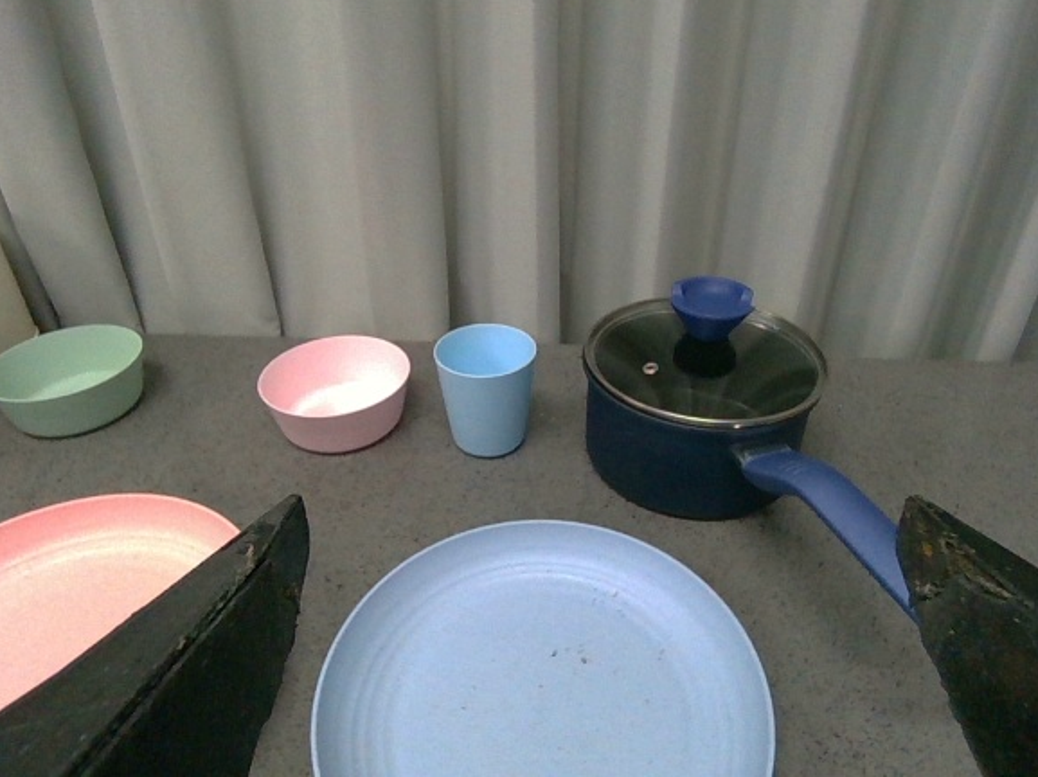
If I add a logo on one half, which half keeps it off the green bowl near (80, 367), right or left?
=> Right
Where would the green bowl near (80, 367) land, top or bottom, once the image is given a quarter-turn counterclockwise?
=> Bottom
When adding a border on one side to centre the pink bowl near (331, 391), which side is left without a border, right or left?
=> Right
